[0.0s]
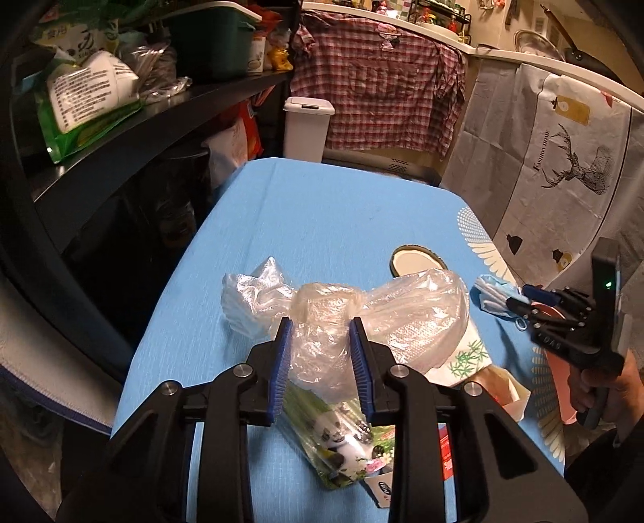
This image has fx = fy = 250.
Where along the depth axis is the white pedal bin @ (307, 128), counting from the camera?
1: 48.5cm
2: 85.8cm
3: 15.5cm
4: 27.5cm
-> 2
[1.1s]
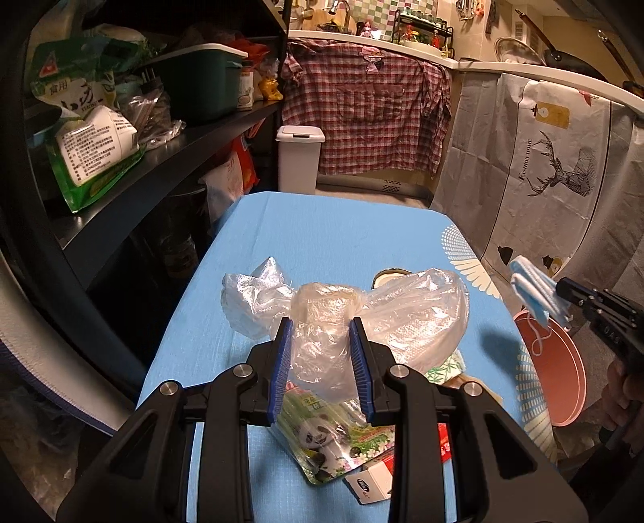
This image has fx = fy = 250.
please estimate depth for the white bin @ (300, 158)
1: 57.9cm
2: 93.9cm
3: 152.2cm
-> 2
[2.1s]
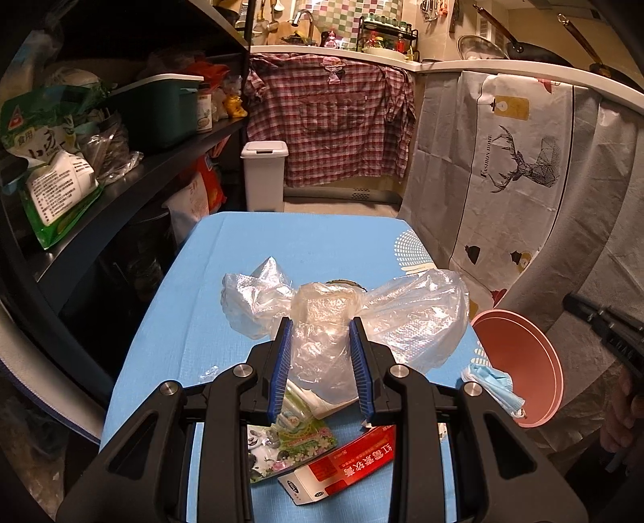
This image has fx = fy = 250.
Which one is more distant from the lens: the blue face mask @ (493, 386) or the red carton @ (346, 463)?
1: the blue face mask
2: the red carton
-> 1
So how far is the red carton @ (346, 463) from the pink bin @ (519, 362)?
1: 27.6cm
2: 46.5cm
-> 2
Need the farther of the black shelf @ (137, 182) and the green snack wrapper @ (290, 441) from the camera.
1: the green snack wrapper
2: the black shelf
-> 2
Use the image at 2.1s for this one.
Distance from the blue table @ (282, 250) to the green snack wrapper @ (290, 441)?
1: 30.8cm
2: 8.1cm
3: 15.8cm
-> 1
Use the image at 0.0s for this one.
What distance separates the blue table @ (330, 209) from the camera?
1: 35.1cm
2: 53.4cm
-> 1
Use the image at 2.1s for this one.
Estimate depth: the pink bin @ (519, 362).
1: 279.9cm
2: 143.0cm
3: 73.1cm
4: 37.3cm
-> 4
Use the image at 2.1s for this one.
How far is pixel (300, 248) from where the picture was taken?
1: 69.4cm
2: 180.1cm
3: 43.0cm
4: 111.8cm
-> 3
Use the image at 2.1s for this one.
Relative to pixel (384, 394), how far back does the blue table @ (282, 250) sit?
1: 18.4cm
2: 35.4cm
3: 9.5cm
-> 2
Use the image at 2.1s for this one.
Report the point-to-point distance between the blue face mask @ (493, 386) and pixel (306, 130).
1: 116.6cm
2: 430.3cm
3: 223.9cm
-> 1
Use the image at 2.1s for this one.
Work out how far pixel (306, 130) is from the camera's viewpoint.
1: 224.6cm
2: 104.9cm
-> 2
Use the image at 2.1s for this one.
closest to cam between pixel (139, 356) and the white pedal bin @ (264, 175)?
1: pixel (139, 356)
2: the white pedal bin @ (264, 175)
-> 1
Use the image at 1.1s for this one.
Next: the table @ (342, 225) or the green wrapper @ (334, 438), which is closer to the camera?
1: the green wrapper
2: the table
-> 1
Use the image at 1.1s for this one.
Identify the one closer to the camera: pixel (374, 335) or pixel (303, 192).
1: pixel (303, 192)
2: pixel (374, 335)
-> 2
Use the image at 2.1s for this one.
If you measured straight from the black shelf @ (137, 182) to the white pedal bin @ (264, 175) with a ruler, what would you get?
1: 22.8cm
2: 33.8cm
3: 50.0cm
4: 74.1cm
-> 4
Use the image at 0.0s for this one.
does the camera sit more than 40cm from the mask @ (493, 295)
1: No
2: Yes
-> 1
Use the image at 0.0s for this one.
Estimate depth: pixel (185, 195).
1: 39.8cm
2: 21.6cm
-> 1
